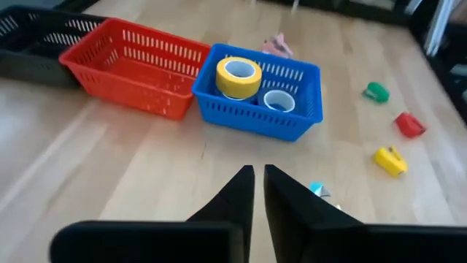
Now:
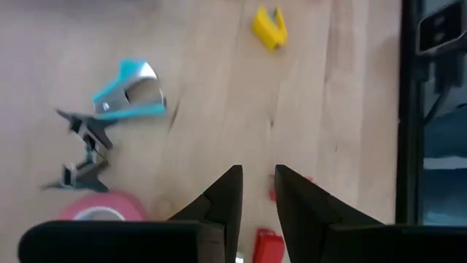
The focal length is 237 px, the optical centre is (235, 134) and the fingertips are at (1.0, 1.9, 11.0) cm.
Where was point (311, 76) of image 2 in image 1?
[434, 195]
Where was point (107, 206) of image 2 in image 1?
out of view
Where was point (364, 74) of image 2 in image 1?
out of view
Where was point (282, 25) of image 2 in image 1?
[399, 157]
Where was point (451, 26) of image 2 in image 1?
out of view
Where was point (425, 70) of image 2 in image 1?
out of view
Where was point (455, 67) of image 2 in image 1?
out of view
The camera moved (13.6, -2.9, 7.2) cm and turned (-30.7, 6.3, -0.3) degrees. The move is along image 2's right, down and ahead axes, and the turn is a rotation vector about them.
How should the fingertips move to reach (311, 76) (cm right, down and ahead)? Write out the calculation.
Same point in image 1: (434, 195)
Lens distortion: small
Corrected for the turn = (434, 195) rotated by (30.7, -6.3, 0.3) degrees = (394, 66)
Parallax in x = 394 - 311 = 83 px
Pixels from centre = 394 - 235 = 159 px
Depth = (focal length * move right - pixels from centre * move ahead) / parallax = (237 * 13.6 - 159 * 7.2) / 83 = (3223.2 - 1144.8) / 83 = 2078.4 / 83 = 25.0 cm
Right of the camera = (x - centre x) * depth / focal length = (311 - 235) * 25.0 / 237 = 8.0 cm
Down from the camera = (y - centre y) * depth / focal length = (76 - 134) * 25.0 / 237 = -6.1 cm
Offset = (right, down, depth) - fingertips = (8.0, -6.1, 25.0) - (1.0, 1.9, 11.0) = (7.0, -8.0, 14.0) cm
Between the fingers? no
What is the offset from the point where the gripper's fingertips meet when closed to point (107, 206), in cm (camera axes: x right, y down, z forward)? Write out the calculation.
Same point in image 1: out of view, so can't triangulate
Estimated depth ≈ 16.3 cm
Right of the camera = (x - centre x) * depth / focal length = (107 - 235) * 16.3 / 237 = -8.8 cm
Down from the camera = (y - centre y) * depth / focal length = (206 - 134) * 16.3 / 237 = 5.0 cm
Offset = (right, down, depth) - fingertips = (-8.8, 5.0, 16.3) - (1.0, 1.9, 11.0) = (-9.8, 3.1, 5.3) cm
Between the fingers? no
